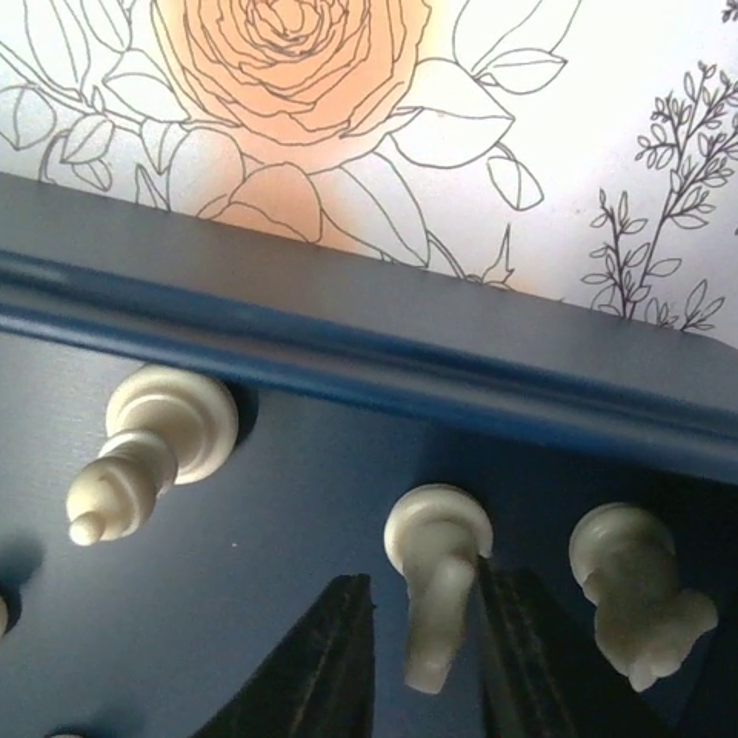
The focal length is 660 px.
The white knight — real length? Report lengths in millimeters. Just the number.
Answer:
29
